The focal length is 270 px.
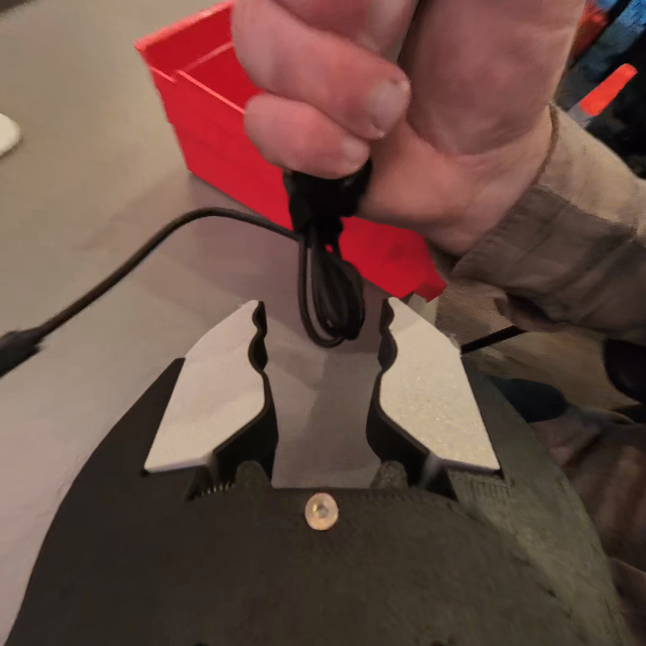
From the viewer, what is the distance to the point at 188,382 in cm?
8.0

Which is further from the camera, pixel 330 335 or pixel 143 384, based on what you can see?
pixel 143 384

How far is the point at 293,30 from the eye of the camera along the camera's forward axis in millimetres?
74

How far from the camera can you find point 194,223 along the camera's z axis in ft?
0.874

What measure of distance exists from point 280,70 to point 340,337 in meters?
0.103

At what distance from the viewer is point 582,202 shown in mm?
129

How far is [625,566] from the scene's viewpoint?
165 millimetres

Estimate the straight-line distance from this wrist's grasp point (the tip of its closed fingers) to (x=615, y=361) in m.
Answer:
0.340

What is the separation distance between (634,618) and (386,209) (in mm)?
277

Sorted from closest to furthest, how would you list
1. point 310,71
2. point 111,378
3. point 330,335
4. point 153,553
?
point 153,553 < point 310,71 < point 330,335 < point 111,378

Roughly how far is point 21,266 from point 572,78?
4127 millimetres

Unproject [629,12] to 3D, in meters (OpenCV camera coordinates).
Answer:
(3.760, -3.801, 3.323)

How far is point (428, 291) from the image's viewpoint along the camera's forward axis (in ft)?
0.832

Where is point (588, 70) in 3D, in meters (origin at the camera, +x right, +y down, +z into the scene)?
(2.656, -2.518, 2.706)

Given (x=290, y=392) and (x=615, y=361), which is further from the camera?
(x=615, y=361)

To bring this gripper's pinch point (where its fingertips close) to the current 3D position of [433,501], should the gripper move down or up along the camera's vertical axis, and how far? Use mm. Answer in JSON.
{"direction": "down", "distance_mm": 43}

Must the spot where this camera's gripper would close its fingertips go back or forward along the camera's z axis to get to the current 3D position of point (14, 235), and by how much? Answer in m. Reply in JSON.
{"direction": "forward", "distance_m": 0.078}

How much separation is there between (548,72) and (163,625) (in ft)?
0.513

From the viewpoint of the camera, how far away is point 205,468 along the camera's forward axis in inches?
2.38

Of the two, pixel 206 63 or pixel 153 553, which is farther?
pixel 206 63

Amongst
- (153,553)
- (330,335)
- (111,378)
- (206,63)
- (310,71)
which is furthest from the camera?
(206,63)

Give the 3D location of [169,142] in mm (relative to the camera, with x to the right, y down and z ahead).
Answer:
(-167, -196, 295)

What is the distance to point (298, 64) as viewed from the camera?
7.7 centimetres

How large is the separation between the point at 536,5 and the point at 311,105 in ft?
0.205

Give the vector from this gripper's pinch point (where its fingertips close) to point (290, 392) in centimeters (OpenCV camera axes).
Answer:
(-2.8, 6.9, 8.7)

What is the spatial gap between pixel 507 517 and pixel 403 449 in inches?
0.87

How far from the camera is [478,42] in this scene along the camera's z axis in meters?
0.079
